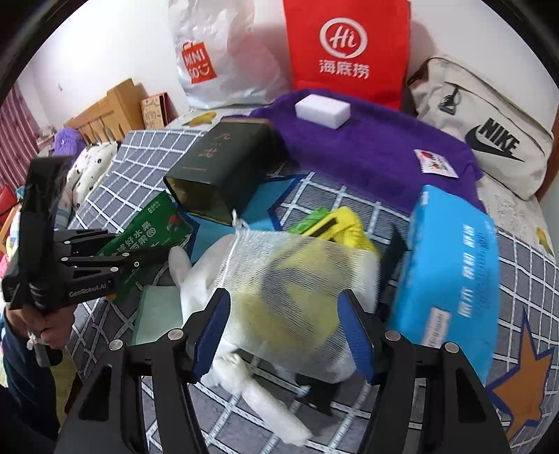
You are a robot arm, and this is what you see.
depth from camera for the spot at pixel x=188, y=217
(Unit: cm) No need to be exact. Close to 24 cm.
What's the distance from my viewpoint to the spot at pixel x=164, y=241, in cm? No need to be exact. Maybe 20 cm.
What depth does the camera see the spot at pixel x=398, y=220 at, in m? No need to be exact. I'd estimate 0.21 m.
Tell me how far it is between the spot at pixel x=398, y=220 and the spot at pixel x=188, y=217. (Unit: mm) It's about 237 mm.
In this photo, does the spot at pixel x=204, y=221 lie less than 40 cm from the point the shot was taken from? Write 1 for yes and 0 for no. 1
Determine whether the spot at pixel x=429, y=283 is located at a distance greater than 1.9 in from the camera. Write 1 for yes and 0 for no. 1
